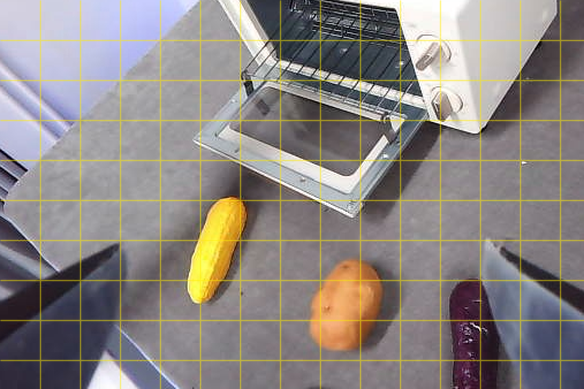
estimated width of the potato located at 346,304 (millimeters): 66
